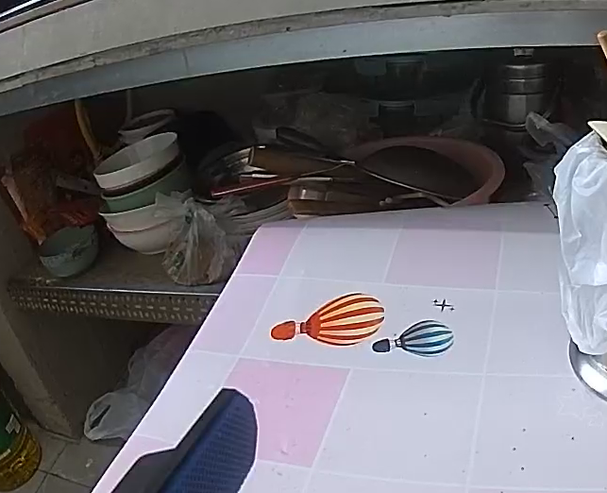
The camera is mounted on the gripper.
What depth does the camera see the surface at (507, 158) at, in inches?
30.1 in
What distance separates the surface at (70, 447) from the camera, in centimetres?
109.6 cm
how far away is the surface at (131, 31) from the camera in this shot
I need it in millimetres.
521 mm
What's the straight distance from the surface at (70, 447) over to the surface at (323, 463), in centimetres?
94.0 cm
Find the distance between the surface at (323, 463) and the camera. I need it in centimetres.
35.8 cm
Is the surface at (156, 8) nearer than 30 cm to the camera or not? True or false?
False
